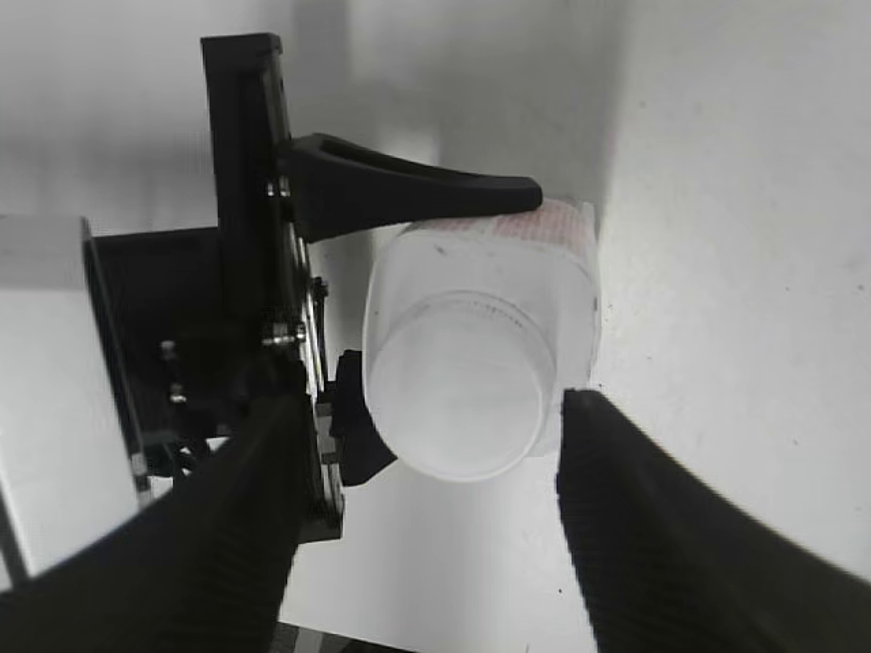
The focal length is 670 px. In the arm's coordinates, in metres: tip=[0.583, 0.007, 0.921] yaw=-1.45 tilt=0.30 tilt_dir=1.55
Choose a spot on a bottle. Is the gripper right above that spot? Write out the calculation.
Bottle: at (482, 320)
Where the gripper would land: (449, 407)
Offset right in the image ~ 0.005 m
Offset up in the image ~ 0.016 m
Image right, in the arm's axes = (cos(yaw), sin(yaw)) = (cos(-1.45), sin(-1.45)) = (0.121, -0.993)
Image up, in the arm's axes = (-sin(yaw), cos(yaw)) = (0.993, 0.121)
Move = offset right * image right + offset up * image up = 0.005 * (0.121, -0.993) + 0.016 * (0.993, 0.121) = (0.016, -0.003) m
Goal = tip + move = (0.583, 0.007) + (0.016, -0.003) = (0.599, 0.004) m
Distance to move = sqrt(0.016**2 + (-0.003)**2) = 0.016 m
Lined up (within 0.02 m)? 0.016 < 0.02, so yes
